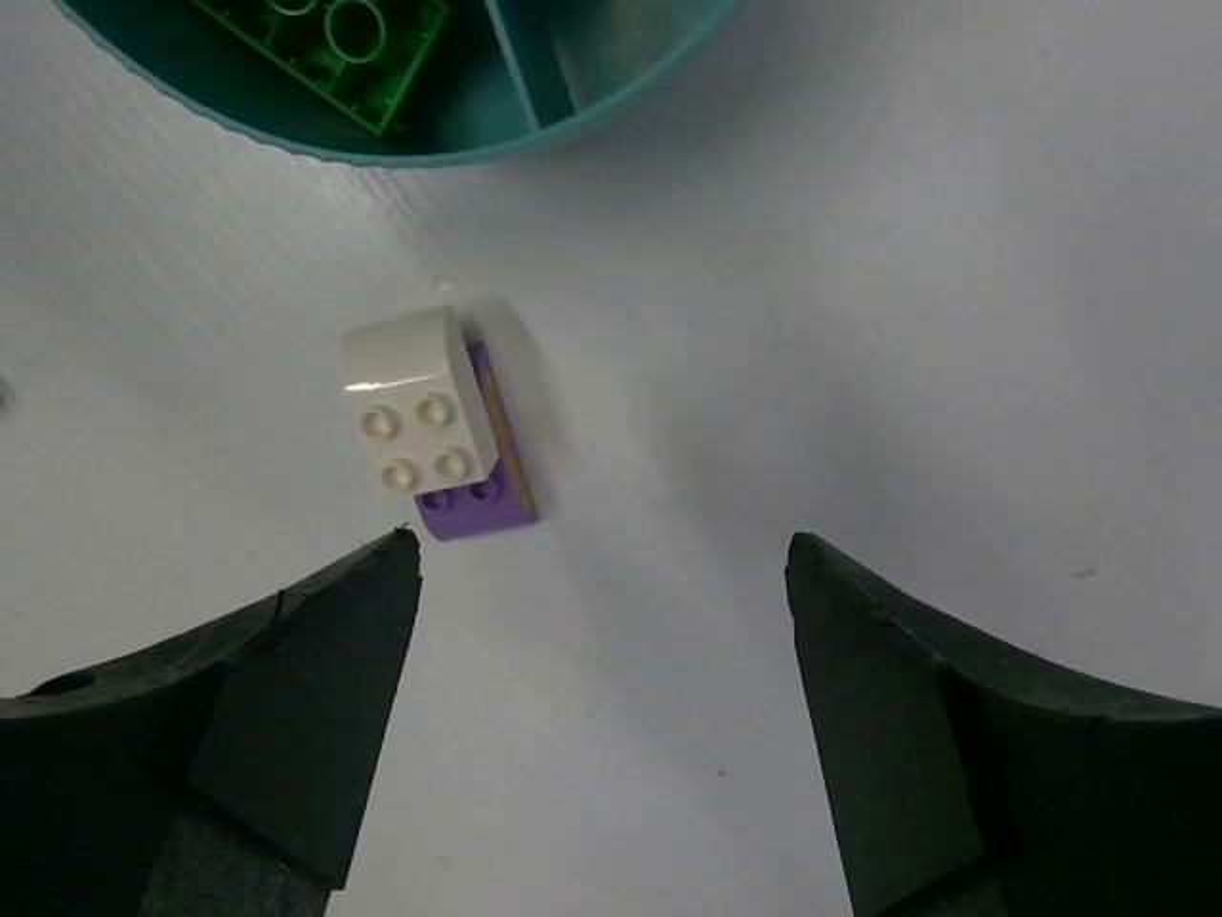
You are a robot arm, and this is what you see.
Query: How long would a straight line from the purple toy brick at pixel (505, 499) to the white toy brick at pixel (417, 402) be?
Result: I get 48mm.
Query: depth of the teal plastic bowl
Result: 166mm.
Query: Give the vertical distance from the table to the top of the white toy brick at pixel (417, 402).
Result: It reaches 40mm.
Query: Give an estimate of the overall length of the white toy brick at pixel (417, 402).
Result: It's about 48mm long.
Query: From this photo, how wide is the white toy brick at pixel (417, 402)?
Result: Something like 34mm.
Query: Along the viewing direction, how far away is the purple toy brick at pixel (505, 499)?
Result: Somewhere near 236mm.
